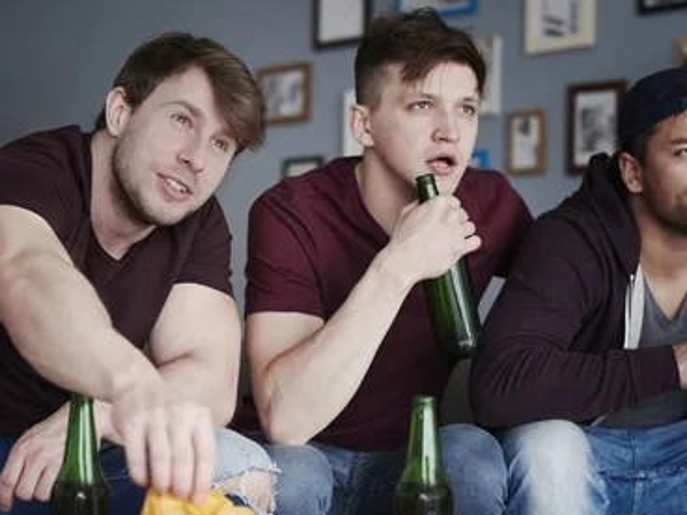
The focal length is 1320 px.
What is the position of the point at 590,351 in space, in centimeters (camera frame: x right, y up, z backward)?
(44, -17, -232)

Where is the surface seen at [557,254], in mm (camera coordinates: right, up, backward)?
(370, 5, -2263)

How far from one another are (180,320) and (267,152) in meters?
3.15

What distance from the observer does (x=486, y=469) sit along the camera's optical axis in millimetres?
1966

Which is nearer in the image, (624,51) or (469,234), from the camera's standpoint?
(469,234)

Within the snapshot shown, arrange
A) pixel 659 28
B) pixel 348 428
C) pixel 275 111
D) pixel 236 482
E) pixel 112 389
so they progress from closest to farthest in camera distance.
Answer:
pixel 112 389, pixel 236 482, pixel 348 428, pixel 659 28, pixel 275 111

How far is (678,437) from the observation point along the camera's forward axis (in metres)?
2.20

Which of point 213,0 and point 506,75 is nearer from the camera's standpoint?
point 506,75

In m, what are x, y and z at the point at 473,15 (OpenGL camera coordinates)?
(0.45, 0.83, -4.55)

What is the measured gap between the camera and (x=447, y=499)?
1408mm

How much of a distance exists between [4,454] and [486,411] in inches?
29.7

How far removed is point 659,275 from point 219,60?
0.91 m

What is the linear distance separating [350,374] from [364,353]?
39 millimetres

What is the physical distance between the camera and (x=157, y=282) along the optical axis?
203cm

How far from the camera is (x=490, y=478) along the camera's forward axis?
1.97m

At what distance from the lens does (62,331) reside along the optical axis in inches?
53.5

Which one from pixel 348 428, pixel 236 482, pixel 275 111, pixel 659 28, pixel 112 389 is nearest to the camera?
pixel 112 389

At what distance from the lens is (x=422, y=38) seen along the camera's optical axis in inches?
91.6

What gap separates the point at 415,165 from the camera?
7.52 ft

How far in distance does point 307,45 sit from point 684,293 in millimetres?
2952

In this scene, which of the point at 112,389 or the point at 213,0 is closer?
the point at 112,389

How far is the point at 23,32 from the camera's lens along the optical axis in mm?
5959

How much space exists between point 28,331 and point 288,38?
386cm
